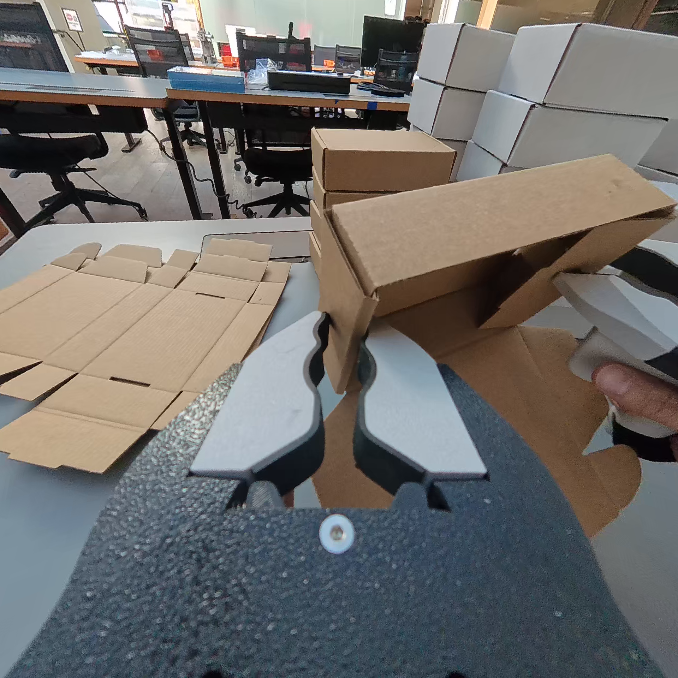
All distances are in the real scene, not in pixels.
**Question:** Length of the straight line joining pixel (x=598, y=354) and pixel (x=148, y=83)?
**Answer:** Somewhere around 216.9 centimeters.

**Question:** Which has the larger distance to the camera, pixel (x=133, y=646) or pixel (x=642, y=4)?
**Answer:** Pixel (x=642, y=4) sits farther back.

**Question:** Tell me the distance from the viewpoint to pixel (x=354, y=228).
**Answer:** About 9.8 centimeters.

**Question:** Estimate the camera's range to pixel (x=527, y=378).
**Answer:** I'd estimate 19.0 centimeters.

